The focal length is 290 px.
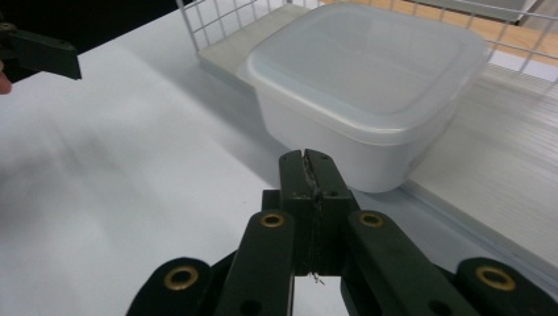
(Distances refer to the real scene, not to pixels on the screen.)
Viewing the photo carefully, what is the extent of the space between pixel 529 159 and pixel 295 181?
7.25 inches

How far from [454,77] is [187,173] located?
199 mm

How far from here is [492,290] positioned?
0.053m

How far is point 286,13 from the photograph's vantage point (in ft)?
1.187

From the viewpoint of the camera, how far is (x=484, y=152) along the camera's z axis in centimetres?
19.3

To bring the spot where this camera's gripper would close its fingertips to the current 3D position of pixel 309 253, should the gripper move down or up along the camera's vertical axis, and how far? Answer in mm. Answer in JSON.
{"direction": "down", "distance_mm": 21}

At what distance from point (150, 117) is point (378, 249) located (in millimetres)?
279

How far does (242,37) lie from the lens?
339 mm

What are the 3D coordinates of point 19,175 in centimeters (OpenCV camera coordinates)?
(-23.8, 1.7, 26.0)

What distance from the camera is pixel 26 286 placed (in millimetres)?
193

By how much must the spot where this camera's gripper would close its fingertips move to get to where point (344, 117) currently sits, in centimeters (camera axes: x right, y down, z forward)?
(2.4, -2.6, 2.9)

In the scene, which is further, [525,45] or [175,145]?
[525,45]

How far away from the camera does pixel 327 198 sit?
0.078m

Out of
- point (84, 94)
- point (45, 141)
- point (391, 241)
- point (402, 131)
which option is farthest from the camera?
point (84, 94)

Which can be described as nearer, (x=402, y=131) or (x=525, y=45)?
(x=402, y=131)

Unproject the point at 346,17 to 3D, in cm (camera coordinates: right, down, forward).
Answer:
(5.0, -10.3, 21.0)

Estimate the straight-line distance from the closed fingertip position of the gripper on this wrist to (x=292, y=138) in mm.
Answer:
99

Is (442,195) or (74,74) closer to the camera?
(442,195)

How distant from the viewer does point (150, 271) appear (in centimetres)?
18.9

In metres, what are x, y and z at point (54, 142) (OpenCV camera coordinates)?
(-0.224, -0.015, 0.283)

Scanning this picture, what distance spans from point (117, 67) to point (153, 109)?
11.6 cm

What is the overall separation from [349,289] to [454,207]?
0.434 ft

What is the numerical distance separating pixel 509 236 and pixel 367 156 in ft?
0.293

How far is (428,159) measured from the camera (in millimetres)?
194

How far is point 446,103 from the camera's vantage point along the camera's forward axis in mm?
146

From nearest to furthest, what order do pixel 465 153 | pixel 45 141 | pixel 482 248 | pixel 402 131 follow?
pixel 402 131
pixel 482 248
pixel 465 153
pixel 45 141

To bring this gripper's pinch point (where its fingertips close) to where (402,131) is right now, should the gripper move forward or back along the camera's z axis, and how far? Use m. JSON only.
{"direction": "forward", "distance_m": 0.022}
